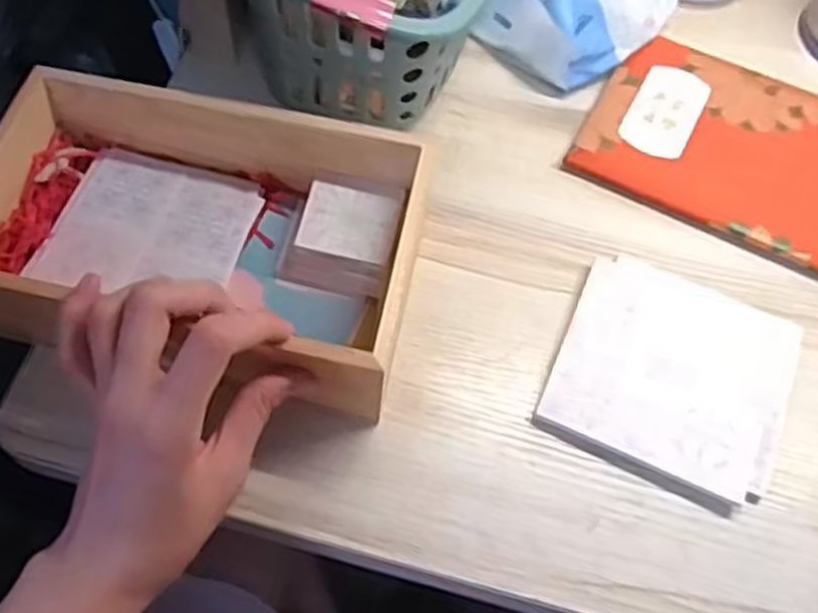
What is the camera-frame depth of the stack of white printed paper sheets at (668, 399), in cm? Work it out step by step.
Opposite edges: (562, 337), (783, 425)
Actual span across the line of sight ≈ 12.0 cm
Span in pixels = √((783 - 562)² + (425 - 337)²) = 238 px
Focal length ≈ 800 px
Depth = focal length × actual span / span in pixels = 800 × 12.0 / 238 = 40.3 cm
